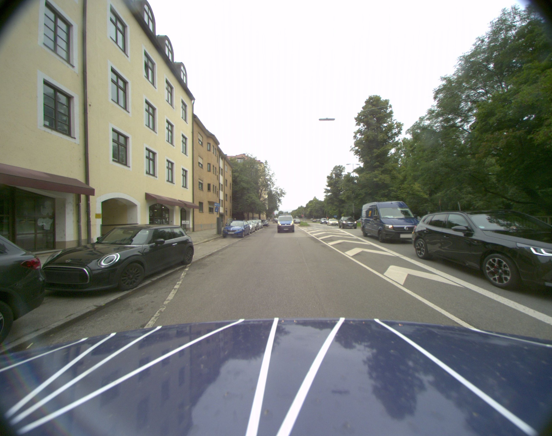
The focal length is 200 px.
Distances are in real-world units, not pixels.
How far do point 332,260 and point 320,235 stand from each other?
32.6 ft

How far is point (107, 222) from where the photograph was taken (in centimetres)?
1263

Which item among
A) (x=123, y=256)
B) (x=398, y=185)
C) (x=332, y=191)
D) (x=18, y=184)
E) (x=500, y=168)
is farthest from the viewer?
(x=332, y=191)

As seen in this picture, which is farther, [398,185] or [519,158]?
[398,185]

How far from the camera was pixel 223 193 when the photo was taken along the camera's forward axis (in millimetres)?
35169

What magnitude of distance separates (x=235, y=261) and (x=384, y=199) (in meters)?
27.3

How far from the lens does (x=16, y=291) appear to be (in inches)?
101

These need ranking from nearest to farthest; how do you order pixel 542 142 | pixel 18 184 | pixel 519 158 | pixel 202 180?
pixel 18 184, pixel 542 142, pixel 519 158, pixel 202 180

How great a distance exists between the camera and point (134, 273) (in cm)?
452

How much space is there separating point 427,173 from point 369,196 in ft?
55.4

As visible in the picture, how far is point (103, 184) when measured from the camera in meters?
10.3

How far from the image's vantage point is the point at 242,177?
1614 inches

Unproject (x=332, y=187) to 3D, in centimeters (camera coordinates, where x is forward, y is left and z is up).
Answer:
(5175, -1502, 807)

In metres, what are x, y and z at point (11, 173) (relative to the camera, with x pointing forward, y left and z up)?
(6.52, 8.74, 1.47)

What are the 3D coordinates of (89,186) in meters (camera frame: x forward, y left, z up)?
(9.45, 8.96, 1.49)

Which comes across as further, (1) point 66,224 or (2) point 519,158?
(2) point 519,158

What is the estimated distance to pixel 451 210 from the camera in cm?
4744

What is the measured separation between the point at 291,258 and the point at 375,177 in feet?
89.5

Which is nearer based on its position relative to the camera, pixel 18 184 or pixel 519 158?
pixel 18 184

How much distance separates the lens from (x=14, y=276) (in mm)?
2606

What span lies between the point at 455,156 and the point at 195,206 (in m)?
23.3

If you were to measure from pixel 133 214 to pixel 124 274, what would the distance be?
1038 cm

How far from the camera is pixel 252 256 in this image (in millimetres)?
8797
